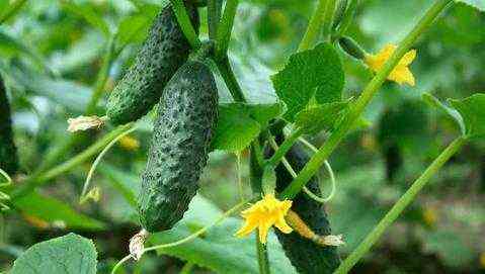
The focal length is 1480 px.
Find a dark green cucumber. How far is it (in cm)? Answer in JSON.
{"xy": [177, 146], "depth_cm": 85.0}
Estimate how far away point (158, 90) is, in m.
0.890
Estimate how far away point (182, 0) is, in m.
0.889
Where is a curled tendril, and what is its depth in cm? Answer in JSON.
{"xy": [295, 174], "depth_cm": 92.3}
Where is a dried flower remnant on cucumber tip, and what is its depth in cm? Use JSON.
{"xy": [310, 233], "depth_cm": 91.2}
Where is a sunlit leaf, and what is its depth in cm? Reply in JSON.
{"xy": [310, 79], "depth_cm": 88.2}
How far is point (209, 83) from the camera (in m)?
0.867
